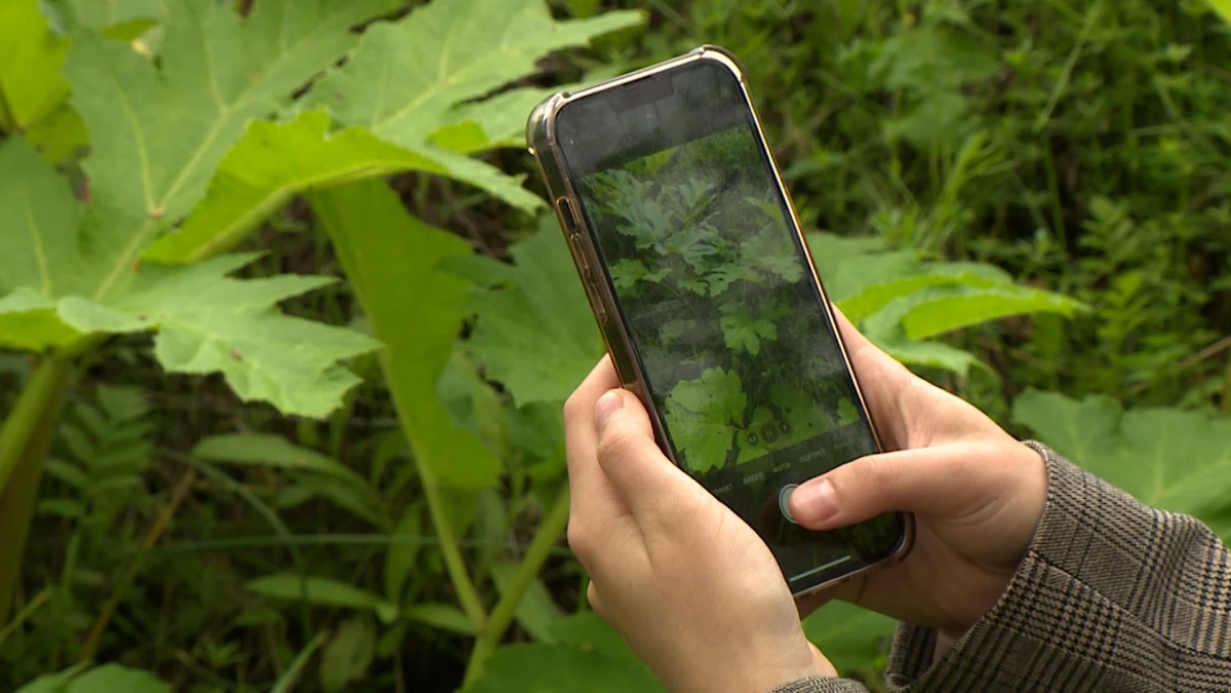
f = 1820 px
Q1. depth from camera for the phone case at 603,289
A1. 486 millimeters

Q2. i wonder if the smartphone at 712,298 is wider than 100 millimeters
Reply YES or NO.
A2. NO

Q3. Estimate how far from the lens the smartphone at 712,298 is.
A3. 498 millimeters

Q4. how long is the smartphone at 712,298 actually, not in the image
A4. 149 millimeters

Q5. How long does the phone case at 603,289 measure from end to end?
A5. 151 millimeters

